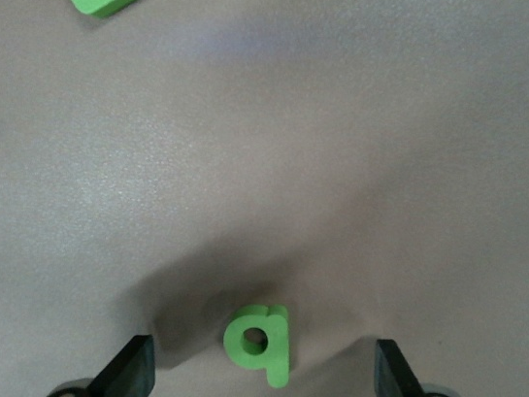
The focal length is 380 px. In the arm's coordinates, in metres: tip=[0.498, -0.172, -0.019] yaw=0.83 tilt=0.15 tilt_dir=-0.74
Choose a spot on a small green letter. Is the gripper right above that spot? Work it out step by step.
Small green letter: at (258, 341)
Where the gripper would land: (264, 357)
Offset right in the image: about -0.001 m
Offset up in the image: about 0.017 m
Image right, in the arm's axes = (cos(yaw), sin(yaw)) = (cos(0.83), sin(0.83)) = (0.675, 0.738)
Image up, in the arm's axes = (-sin(yaw), cos(yaw)) = (-0.738, 0.675)
Move = offset right * image right + offset up * image up = -0.001 * (0.675, 0.738) + 0.017 * (-0.738, 0.675) = (-0.013, 0.011) m
Target = tip + move = (0.498, -0.172) + (-0.013, 0.011) = (0.485, -0.161) m
Length of the move = sqrt((-0.013)^2 + 0.011^2) = 0.017 m
Lined up (within 0.02 m)? 0.017 < 0.02, so yes
